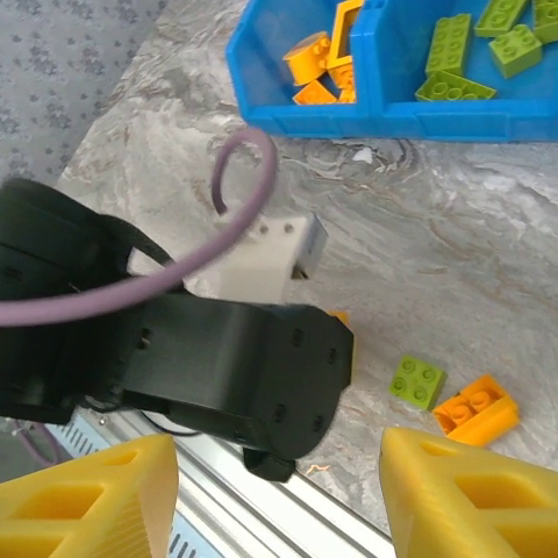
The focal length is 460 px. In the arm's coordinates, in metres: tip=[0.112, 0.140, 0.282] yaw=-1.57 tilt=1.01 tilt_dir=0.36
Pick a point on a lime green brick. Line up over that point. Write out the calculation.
Lime green brick: pixel (416, 381)
Where the gripper would land: (472, 489)
Gap right in the image ≈ -0.022 m
Gap up in the image ≈ 0.072 m
Image right, in the arm's axes = (cos(yaw), sin(yaw)) = (cos(-1.57), sin(-1.57)) = (0.001, -1.000)
Image up, in the arm's axes = (-sin(yaw), cos(yaw)) = (1.000, 0.001)
Move = gap right × image right + gap up × image up = -0.022 × (0.001, -1.000) + 0.072 × (1.000, 0.001) = (0.072, 0.022) m
New position = tip + move = (0.112, 0.140) + (0.072, 0.022) = (0.184, 0.162) m
Length of the move = √(0.072² + 0.022²) = 0.075 m
Lined up before moving (within 0.02 m)? 0.075 ≥ 0.02, so no
